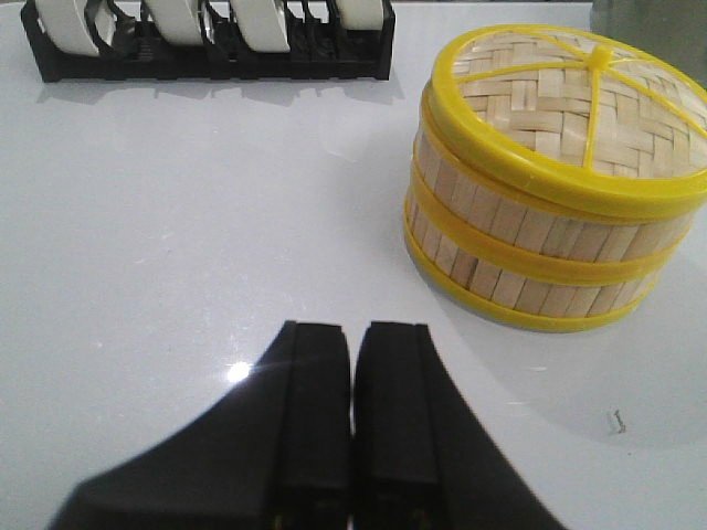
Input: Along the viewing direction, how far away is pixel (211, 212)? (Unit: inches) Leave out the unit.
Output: 19.0
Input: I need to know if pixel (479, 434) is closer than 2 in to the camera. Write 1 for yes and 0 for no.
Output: 0
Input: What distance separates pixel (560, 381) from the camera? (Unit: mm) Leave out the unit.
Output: 384
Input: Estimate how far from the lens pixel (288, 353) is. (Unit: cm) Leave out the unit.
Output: 10.1
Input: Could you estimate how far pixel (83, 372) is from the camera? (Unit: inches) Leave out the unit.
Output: 14.3
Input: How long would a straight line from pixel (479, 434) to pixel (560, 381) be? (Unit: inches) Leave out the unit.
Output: 13.2
